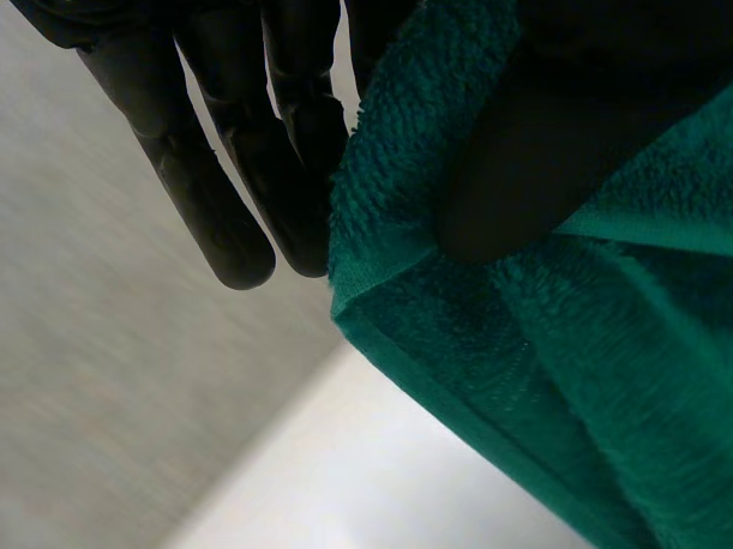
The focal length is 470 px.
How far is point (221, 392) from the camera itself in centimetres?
60.3

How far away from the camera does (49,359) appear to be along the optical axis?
523 mm

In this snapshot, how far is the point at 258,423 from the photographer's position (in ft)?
2.043

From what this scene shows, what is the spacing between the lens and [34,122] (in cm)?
51.9

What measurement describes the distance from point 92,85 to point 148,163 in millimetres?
103

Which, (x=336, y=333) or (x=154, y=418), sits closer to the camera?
(x=154, y=418)

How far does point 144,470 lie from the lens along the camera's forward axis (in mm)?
563

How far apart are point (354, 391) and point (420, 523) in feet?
0.722

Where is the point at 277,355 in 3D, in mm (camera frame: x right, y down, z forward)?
(-120, 110, 636)

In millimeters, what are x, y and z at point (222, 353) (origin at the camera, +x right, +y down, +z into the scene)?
(-185, 101, 605)

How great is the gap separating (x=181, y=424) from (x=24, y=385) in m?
0.174

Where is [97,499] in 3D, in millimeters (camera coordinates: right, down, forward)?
(-314, 263, 542)

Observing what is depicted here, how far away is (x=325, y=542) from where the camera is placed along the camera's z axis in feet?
1.197

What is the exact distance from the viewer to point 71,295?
20.99 inches

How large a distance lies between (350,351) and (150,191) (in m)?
0.319

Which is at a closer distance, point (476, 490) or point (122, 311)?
point (476, 490)

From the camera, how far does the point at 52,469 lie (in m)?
0.523

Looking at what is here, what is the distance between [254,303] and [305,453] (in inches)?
8.47

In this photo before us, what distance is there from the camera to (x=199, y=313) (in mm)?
594

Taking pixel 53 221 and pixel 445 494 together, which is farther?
pixel 53 221

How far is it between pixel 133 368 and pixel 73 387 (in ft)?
0.211
